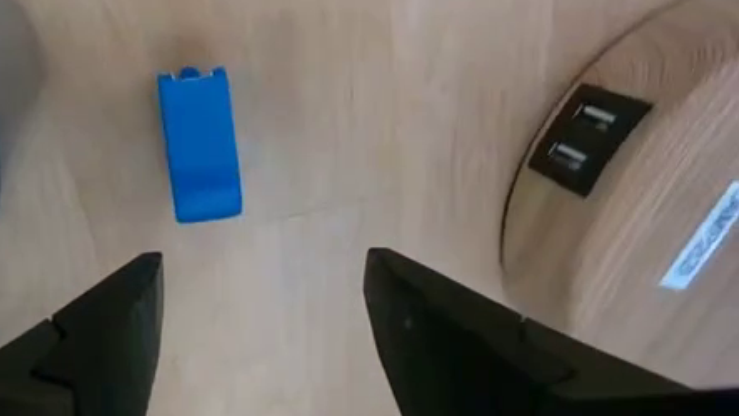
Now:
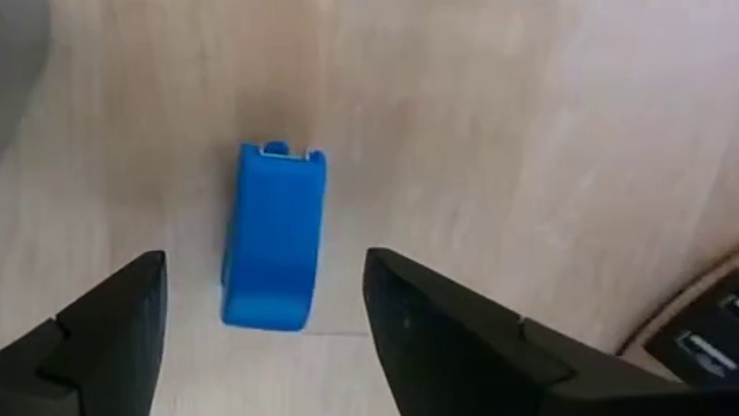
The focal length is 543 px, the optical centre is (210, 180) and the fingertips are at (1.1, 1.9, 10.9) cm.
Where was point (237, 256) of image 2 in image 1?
[174, 168]
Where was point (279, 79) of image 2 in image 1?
[173, 14]
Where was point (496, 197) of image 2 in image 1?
[380, 73]
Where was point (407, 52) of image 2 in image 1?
out of view
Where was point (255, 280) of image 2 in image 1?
[194, 184]
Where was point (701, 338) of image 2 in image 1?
[564, 145]
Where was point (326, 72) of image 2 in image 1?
out of view
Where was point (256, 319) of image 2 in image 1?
[202, 214]
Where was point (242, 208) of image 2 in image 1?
[168, 129]
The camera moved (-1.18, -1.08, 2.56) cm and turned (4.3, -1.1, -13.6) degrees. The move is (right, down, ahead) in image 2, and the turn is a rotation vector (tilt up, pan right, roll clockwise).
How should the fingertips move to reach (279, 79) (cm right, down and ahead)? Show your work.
In image 1: (173, 14)
Lens distortion: small
Without the rotation = (173, 14) rotated by (-4.3, 1.1, 13.6) degrees = (218, 55)
Disparity in x = 218 - 279 = -61 px
Pixels from centre = 218 - 210 = 8 px
Depth = (focal length · move right - pixels from centre · move ahead) / disparity = (543 · (-1.18) - 8 · 2.56) / (-61) = (-640.74 - 20.48) / (-61) = -661.22 / (-61) = 10.8 cm
Right of the camera = (x - centre x) · depth / focal length = (279 - 210) · 10.8 / 543 = 1.4 cm
Down from the camera = (y - centre y) · depth / focal length = (79 - 180) · 10.8 / 543 = -2.0 cm
From the fingertips = (right, down, depth) - fingertips = (1.4, -2.0, 10.8) - (1.1, 1.9, 10.9) = (0.3, -3.9, -0.1) cm
Is that point where the fingertips would close? no
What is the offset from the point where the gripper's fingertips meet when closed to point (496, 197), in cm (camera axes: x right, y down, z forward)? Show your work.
In image 1: (380, 73)
Lens distortion: small
Without the rotation = (380, 73) rotated by (-4.3, 1.1, 13.6) degrees = (405, 158)
Disparity in x = 405 - 496 = -91 px
Pixels from centre = 405 - 210 = 195 px
Depth = (focal length · move right - pixels from centre · move ahead) / disparity = (543 · (-1.18) - 195 · 2.56) / (-91) = (-640.74 - 499.2) / (-91) = -1139.94 / (-91) = 12.5 cm
Right of the camera = (x - centre x) · depth / focal length = (496 - 210) · 12.5 / 543 = 6.6 cm
Down from the camera = (y - centre y) · depth / focal length = (197 - 180) · 12.5 / 543 = 0.4 cm
From the fingertips = (right, down, depth) - fingertips = (6.6, 0.4, 12.5) - (1.1, 1.9, 10.9) = (5.5, -1.5, 1.6) cm
Is that point where the fingertips would close? no
